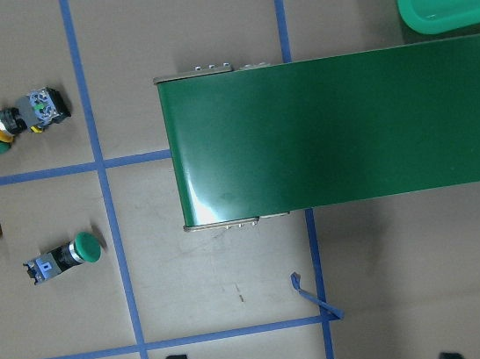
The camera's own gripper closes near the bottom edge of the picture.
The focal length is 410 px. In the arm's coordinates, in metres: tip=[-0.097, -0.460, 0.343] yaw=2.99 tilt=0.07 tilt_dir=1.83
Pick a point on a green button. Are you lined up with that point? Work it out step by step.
Green button: pixel (89, 249)
Going straight down, the gripper lands at: (285, 211)
Gap right in the image ~ -0.230 m
Gap up in the image ~ -0.036 m
Image right, in the arm's axes = (cos(yaw), sin(yaw)) = (cos(2.99), sin(2.99)) = (-0.989, 0.151)
Image up, in the arm's axes = (-sin(yaw), cos(yaw)) = (-0.151, -0.989)
Move = gap right * image right + gap up * image up = -0.230 * (-0.989, 0.151) + (-0.036) * (-0.151, -0.989) = (0.233, 0.001) m
New position = tip + move = (-0.097, -0.460) + (0.233, 0.001) = (0.136, -0.459) m
Length of the move = sqrt(0.233**2 + 0.001**2) = 0.233 m
Lined up (within 0.02 m)? 0.233 >= 0.02, so no
